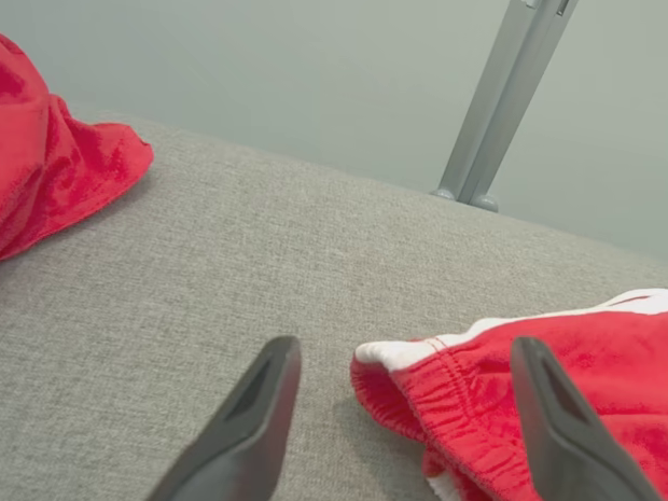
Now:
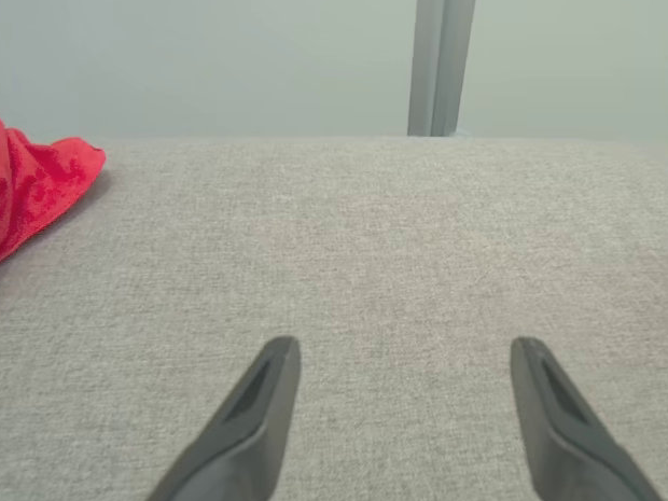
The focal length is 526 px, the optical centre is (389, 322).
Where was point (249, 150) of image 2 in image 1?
[303, 182]
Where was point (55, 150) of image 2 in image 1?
[98, 133]
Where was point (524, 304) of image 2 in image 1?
hidden
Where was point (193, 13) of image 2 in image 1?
[261, 8]
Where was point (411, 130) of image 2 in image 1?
[443, 182]
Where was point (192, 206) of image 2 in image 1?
[238, 239]
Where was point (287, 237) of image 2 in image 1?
[339, 306]
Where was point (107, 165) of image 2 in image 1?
[152, 165]
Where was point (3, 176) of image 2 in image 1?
[39, 161]
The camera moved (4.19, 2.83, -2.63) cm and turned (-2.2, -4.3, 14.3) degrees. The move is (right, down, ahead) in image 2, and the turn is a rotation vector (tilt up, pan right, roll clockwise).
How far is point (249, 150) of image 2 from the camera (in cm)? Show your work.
In image 1: (303, 182)
Lens distortion: small
Corrected for the turn = (303, 182) rotated by (2.2, 4.3, -14.3) degrees = (308, 183)
Shift in x = 308 - 249 = 59 px
Pixels from centre = 308 - 389 = -81 px
Depth = (focal length × move right - pixels from centre × move ahead) / shift = (526 × 4.19 - (-81) × (-2.63)) / 59 = (2203.94 - 213.03) / 59 = 1990.91 / 59 = 33.7 cm
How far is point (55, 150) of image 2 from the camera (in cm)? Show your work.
In image 1: (98, 133)
Lens distortion: too large to triangulate
Estimated depth ≈ 27.1 cm
